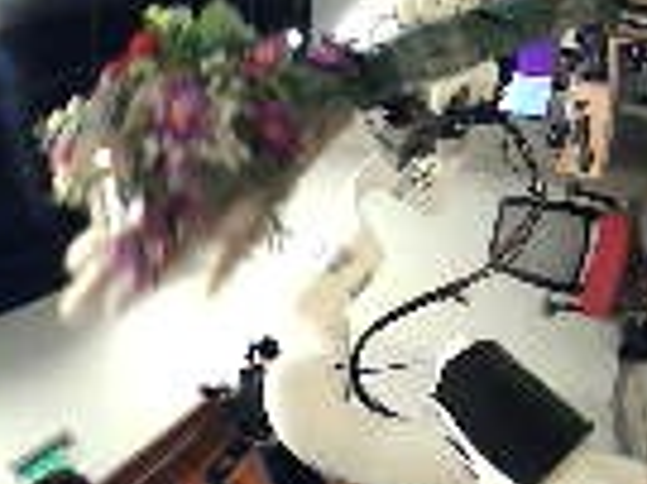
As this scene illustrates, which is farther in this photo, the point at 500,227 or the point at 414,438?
the point at 500,227

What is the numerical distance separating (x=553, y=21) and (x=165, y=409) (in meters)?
2.07

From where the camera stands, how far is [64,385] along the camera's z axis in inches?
63.85

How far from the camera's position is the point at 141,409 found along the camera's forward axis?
165.6 cm

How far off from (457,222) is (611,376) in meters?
1.34

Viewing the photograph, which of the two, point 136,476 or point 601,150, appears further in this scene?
point 136,476

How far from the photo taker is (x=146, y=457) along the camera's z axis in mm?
1468

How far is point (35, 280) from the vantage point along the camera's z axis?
219.2 centimetres

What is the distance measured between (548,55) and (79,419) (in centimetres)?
300.8

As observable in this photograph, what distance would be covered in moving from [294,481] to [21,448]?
1.40m

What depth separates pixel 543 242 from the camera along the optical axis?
177.3cm

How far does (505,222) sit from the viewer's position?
189.4 centimetres

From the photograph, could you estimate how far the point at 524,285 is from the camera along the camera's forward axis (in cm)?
203.8

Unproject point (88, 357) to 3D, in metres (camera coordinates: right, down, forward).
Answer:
(-1.358, 0.698, 1.848)

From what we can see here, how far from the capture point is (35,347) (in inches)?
69.84

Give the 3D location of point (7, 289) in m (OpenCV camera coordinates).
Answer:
(-2.166, 0.381, 1.981)

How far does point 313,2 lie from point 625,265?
4.41 meters

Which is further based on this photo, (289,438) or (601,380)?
(601,380)

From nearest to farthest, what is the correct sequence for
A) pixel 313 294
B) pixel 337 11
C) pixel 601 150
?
pixel 313 294, pixel 601 150, pixel 337 11

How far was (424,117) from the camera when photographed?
0.38 m

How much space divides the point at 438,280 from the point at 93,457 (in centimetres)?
206.9

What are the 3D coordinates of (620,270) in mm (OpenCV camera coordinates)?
(1275, 150, 1298)

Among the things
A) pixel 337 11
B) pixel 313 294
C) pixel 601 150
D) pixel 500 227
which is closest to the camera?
pixel 313 294
